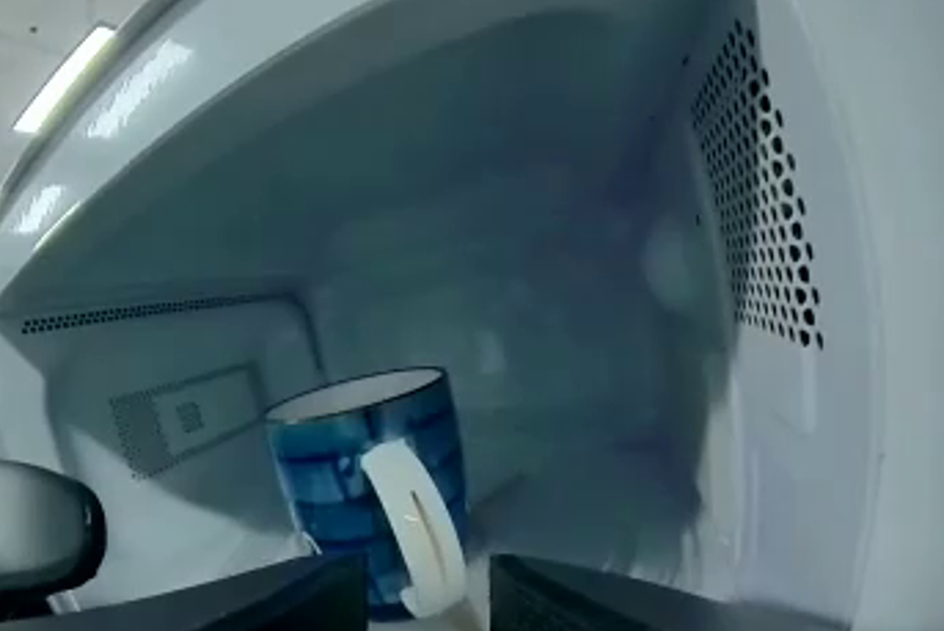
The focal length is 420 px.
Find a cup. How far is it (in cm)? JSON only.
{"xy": [367, 453], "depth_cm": 13.0}
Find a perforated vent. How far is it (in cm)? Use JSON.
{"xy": [741, 125], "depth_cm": 6.1}
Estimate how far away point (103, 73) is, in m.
0.072
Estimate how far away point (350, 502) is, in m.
0.131
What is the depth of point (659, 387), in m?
0.274
